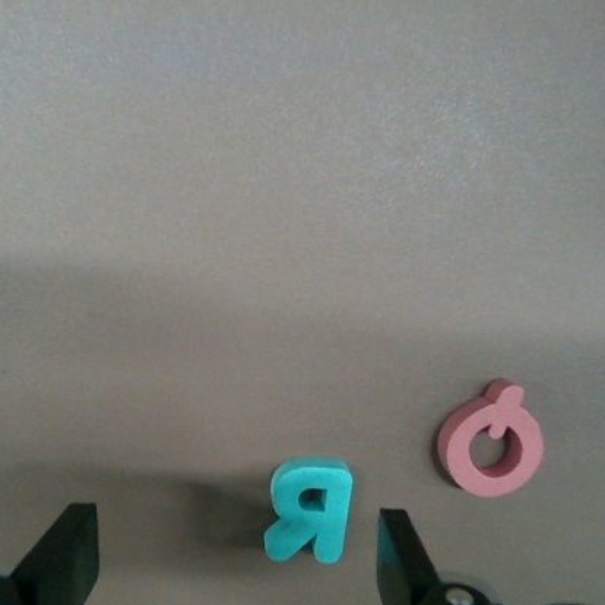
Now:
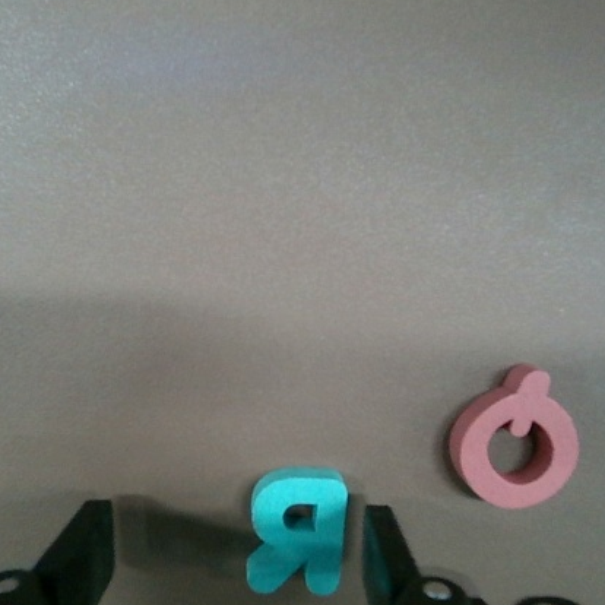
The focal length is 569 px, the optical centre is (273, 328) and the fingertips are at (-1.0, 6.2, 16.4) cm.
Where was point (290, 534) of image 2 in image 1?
[303, 513]
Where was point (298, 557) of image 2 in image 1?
[309, 532]
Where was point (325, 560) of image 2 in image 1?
[331, 535]
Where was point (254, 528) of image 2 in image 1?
[273, 507]
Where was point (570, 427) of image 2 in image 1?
[537, 432]
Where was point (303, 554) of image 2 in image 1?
[313, 530]
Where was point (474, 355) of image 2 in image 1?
[461, 370]
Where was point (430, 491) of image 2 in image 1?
[419, 480]
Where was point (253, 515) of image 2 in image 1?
[272, 496]
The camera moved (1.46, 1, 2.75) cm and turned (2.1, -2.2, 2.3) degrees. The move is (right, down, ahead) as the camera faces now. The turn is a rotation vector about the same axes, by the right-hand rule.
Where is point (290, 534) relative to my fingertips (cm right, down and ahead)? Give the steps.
In image 1: (303, 513)
Lens distortion: small
Corrected for the turn = (303, 513) rotated by (-2.1, 2.2, -2.3) degrees = (333, 535)
Shift in x = 333 - 290 = 43 px
Pixels from centre = 333 - 273 = 60 px
Depth = (focal length * move right - pixels from centre * move ahead) / shift = (569 * 1.46 - 60 * 2.75) / 43 = (830.74 - 165) / 43 = 665.74 / 43 = 15.5 cm
Right of the camera = (x - centre x) * depth / focal length = (290 - 273) * 15.5 / 569 = 0.5 cm
Down from the camera = (y - centre y) * depth / focal length = (534 - 328) * 15.5 / 569 = 5.6 cm
From the fingertips = (right, down, depth) - fingertips = (0.5, 5.6, 15.5) - (-1.0, 6.2, 16.4) = (1.5, -0.6, -0.9) cm
Would the fingertips close on that exact spot? yes
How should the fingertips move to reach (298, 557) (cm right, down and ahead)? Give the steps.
In image 1: (309, 532)
Lens distortion: small
Corrected for the turn = (309, 532) rotated by (-2.1, 2.2, -2.3) degrees = (340, 555)
Shift in x = 340 - 298 = 42 px
Pixels from centre = 340 - 273 = 67 px
Depth = (focal length * move right - pixels from centre * move ahead) / shift = (569 * 1.46 - 67 * 2.75) / 42 = (830.74 - 184.25) / 42 = 646.49 / 42 = 15.4 cm
Right of the camera = (x - centre x) * depth / focal length = (298 - 273) * 15.4 / 569 = 0.7 cm
Down from the camera = (y - centre y) * depth / focal length = (557 - 328) * 15.4 / 569 = 6.2 cm
From the fingertips = (right, down, depth) - fingertips = (0.7, 6.2, 15.4) - (-1.0, 6.2, 16.4) = (1.7, 0.0, -1.0) cm
Would the fingertips close on that exact spot? yes
